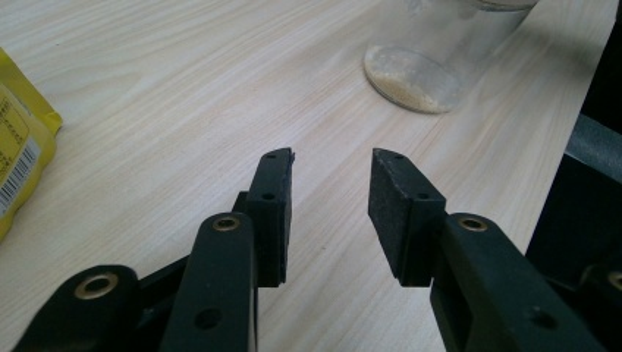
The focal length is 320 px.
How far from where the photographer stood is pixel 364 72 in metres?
0.233

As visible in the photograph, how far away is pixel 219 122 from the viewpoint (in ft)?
0.611

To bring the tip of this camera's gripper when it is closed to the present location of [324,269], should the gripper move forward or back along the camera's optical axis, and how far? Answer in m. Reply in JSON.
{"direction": "forward", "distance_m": 0.036}

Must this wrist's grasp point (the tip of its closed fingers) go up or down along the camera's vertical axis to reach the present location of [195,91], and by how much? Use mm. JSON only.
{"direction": "up", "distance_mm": 54}

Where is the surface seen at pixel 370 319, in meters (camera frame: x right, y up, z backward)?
(0.026, -0.063, -0.139)

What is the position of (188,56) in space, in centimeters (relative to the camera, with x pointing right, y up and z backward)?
(-8.2, 8.1, -21.3)

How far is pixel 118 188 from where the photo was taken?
0.154m

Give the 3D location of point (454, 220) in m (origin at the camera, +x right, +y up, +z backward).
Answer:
(0.034, -0.011, -0.075)

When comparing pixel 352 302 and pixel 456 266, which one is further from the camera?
pixel 352 302

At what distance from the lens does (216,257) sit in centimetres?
6.3

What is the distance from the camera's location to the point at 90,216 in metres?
0.144

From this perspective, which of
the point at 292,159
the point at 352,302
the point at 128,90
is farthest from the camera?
the point at 128,90

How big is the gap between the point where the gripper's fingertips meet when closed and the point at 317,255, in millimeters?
54

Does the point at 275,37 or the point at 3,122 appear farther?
the point at 275,37

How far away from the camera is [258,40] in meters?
0.236

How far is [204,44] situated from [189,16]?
35 mm

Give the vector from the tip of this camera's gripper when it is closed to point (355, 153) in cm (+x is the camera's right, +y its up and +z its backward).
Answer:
(1.7, 1.6, -7.8)

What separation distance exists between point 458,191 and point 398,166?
109mm

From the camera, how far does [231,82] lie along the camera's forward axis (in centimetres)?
20.6

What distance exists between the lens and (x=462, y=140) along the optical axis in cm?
21.1

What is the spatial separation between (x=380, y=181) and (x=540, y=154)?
17.8 cm

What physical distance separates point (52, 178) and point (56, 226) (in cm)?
2.7

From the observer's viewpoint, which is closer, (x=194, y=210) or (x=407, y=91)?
(x=194, y=210)

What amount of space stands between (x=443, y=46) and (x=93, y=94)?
0.686ft

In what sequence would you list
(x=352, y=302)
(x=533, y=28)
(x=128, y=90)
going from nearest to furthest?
(x=352, y=302) < (x=128, y=90) < (x=533, y=28)

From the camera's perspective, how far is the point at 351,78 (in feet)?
0.746
